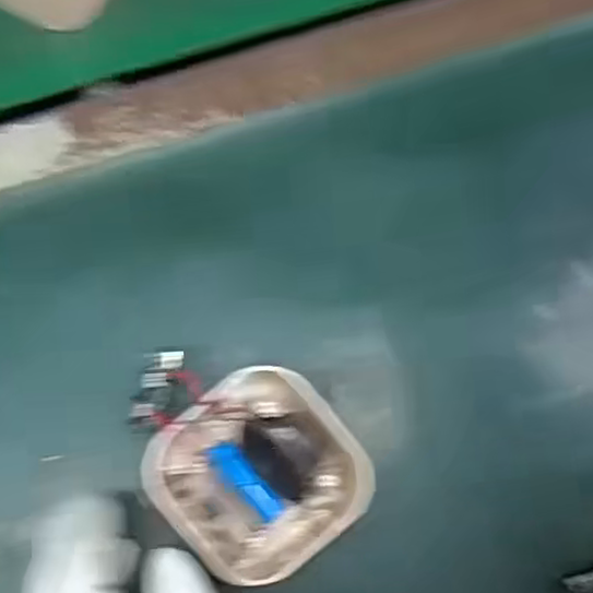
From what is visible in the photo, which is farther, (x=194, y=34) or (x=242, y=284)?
(x=194, y=34)

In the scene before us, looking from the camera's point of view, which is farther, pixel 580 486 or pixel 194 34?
pixel 194 34

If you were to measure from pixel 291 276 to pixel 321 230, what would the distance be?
0.100 feet

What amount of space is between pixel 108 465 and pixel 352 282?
17.0 centimetres

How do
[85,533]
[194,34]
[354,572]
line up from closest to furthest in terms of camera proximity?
1. [85,533]
2. [354,572]
3. [194,34]

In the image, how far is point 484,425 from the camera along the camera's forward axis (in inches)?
17.13

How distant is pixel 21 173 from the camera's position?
1.411ft

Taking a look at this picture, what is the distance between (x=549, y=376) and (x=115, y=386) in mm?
239

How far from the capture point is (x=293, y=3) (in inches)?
30.64

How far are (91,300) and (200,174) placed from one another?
0.093 meters

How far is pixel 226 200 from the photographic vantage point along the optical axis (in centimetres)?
44.4

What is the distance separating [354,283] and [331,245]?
2.5 cm

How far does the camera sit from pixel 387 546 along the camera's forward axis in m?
0.420

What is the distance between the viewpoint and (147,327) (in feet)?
1.385

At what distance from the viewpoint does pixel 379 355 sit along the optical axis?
0.443m

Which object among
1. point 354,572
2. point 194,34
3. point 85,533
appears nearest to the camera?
point 85,533

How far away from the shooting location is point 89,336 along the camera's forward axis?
0.411 meters

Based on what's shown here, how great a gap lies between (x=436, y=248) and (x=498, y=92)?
0.085 m

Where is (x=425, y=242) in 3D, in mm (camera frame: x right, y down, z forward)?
(70, -27, 449)

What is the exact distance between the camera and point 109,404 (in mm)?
411

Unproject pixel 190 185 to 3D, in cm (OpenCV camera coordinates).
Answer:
(-5.9, -5.9, 43.8)

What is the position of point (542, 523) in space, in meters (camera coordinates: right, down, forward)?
(0.134, 0.125, 0.424)

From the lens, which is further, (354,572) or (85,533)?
(354,572)
